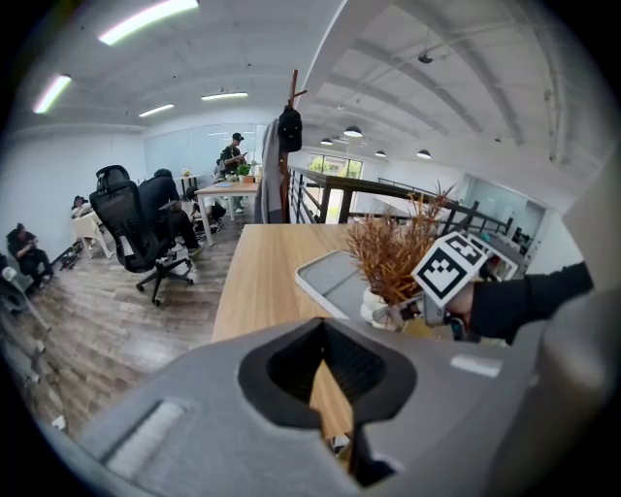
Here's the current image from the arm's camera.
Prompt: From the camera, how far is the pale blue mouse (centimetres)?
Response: No pale blue mouse in view, so I can't say.

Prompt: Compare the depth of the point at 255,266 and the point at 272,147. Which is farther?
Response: the point at 272,147

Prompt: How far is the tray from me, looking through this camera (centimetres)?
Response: 40.3 cm

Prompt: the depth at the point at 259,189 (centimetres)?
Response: 89.3 cm

